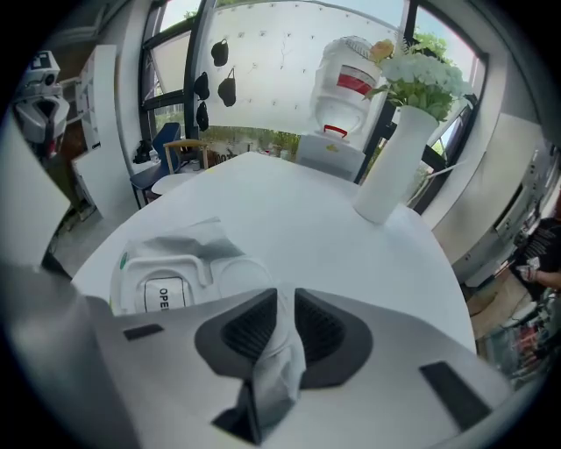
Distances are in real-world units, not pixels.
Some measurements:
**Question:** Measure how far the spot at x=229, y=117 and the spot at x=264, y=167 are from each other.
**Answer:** 1.114 m.

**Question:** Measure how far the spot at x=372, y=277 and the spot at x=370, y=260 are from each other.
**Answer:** 0.032 m.

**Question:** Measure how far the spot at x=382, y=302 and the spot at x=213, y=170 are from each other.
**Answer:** 0.441 m.

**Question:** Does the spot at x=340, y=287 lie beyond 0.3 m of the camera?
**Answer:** No.

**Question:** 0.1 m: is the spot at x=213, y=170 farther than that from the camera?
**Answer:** Yes.

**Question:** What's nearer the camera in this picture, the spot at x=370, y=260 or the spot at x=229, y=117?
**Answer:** The spot at x=370, y=260.

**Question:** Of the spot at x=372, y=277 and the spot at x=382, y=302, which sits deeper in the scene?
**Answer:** The spot at x=372, y=277.

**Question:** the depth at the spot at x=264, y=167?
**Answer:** 0.378 m.

